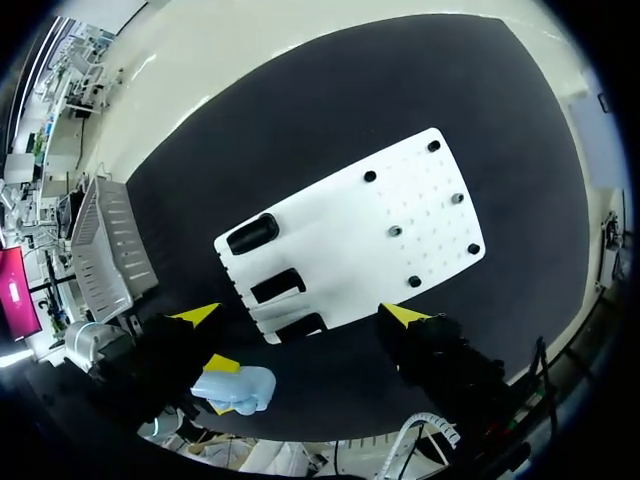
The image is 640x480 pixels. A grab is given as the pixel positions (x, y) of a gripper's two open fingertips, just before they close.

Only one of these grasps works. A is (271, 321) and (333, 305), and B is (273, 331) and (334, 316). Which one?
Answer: B

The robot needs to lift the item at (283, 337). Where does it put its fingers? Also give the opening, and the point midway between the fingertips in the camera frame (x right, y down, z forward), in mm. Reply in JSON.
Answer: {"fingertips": [[296, 310], [307, 340]], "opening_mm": 43, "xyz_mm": [-7, 108, 231]}

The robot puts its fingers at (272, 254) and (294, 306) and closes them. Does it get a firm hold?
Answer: Yes

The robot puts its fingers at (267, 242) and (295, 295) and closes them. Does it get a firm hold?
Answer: No

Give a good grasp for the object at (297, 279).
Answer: [[274, 264], [290, 298]]

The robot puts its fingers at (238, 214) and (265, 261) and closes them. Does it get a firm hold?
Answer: Yes

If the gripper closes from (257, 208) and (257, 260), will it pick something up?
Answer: Yes

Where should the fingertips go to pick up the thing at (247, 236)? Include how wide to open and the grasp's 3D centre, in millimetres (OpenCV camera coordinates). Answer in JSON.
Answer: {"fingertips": [[251, 213], [269, 253]], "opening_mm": 48, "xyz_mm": [-52, -1, 227]}

